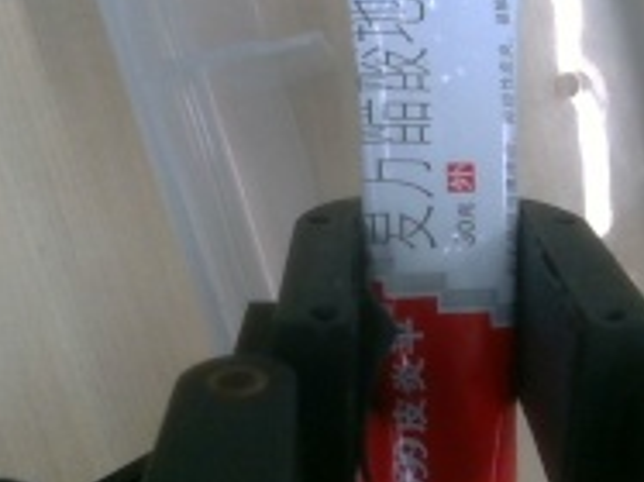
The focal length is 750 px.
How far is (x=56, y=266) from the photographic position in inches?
7.98

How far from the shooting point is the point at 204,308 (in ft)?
0.667

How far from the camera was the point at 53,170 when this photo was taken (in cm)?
19.7

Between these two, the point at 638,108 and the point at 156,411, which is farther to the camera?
the point at 156,411

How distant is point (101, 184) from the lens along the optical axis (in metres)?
0.197

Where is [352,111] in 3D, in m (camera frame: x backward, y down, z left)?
(-0.189, -0.033, -0.008)

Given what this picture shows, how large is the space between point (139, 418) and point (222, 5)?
11.3 cm

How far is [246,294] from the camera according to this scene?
202 mm

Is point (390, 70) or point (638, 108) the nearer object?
point (390, 70)

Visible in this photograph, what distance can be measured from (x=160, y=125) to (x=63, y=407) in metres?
0.083

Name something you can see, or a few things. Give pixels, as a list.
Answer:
- tube [428, 142]

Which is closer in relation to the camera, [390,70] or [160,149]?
[390,70]

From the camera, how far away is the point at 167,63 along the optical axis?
19.0 cm

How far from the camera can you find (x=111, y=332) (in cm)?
20.6

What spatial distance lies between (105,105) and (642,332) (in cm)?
15.8

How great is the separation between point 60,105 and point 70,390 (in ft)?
0.254

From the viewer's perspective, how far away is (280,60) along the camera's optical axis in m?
0.188

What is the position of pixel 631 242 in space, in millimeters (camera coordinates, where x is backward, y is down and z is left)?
(-194, 0, -82)
